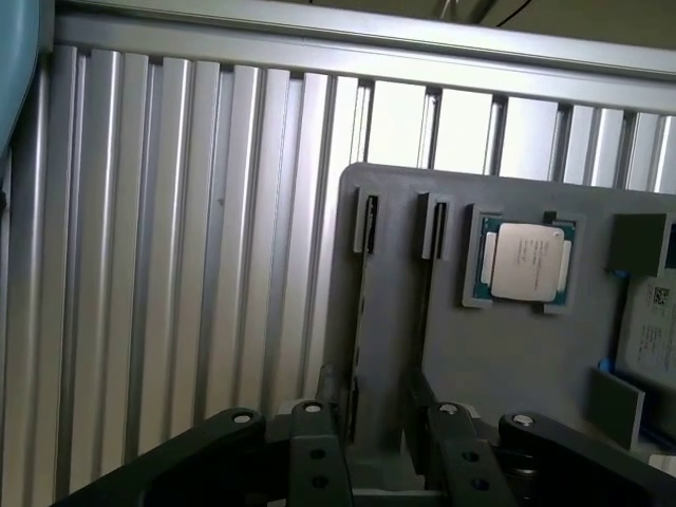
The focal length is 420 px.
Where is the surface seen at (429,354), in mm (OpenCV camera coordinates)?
(54, 57, 245)

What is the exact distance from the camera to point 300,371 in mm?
251

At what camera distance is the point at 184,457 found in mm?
83

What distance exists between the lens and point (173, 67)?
0.23 m

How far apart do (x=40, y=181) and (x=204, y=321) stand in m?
0.12

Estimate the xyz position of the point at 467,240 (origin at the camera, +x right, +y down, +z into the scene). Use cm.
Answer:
(7.3, -1.0, 23.4)

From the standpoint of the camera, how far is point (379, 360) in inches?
9.64

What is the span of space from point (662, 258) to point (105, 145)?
12.05 inches

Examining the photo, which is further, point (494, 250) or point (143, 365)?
point (143, 365)

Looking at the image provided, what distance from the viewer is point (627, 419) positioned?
21.7 cm

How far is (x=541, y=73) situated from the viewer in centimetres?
24.6

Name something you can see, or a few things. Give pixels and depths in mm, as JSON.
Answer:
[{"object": "fixture", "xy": [496, 360], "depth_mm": 247}, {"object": "processor chip", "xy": [525, 263], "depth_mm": 229}]

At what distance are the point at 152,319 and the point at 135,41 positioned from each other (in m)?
0.16

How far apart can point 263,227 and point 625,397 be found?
220mm

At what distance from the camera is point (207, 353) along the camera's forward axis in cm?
25.0

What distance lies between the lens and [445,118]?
0.797 ft
